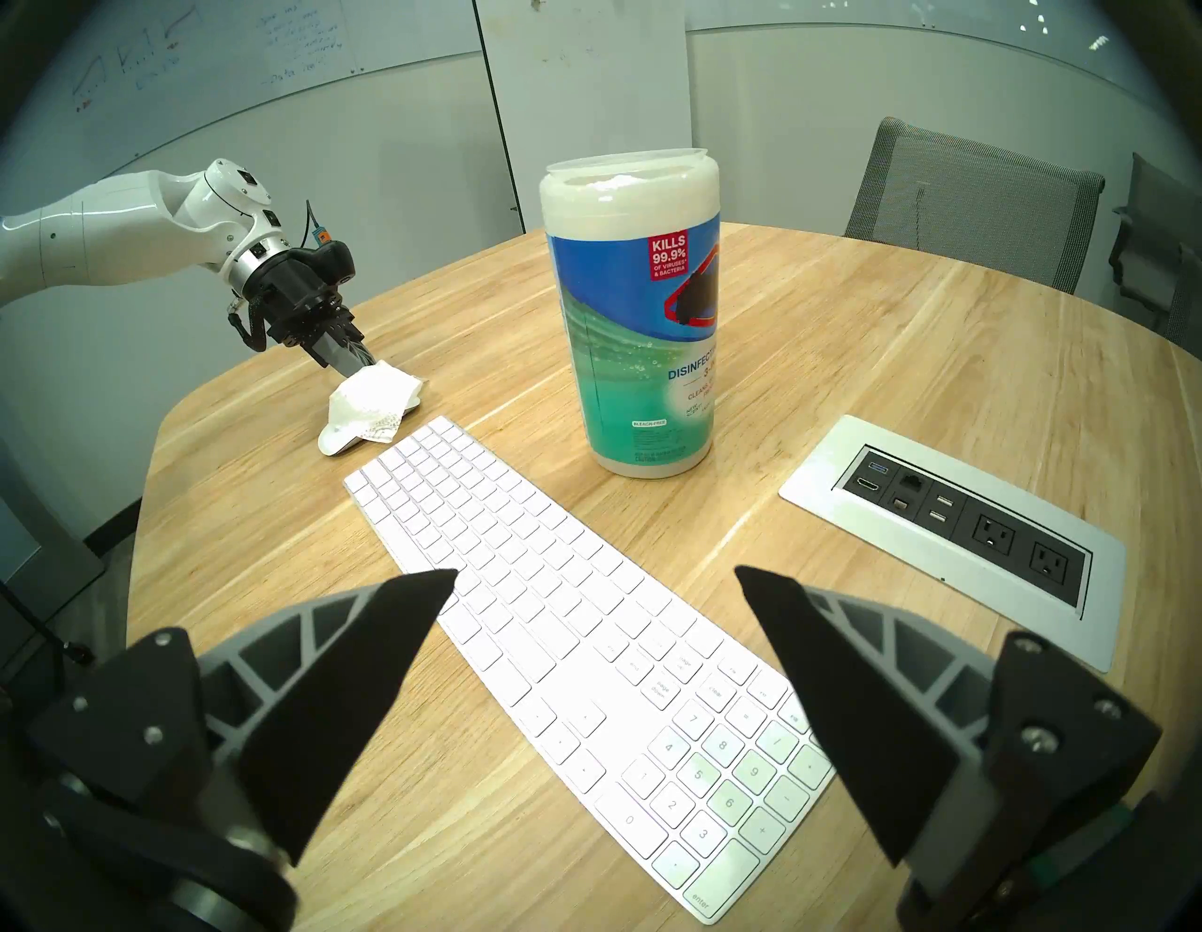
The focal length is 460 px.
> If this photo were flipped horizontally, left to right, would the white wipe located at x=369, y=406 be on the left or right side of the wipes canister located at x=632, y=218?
Right.
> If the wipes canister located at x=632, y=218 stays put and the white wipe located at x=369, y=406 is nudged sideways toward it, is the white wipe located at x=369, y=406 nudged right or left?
Right.
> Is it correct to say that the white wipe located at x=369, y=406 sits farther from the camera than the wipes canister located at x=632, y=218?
Yes.
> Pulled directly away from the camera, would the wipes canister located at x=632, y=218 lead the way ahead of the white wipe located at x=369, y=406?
No.
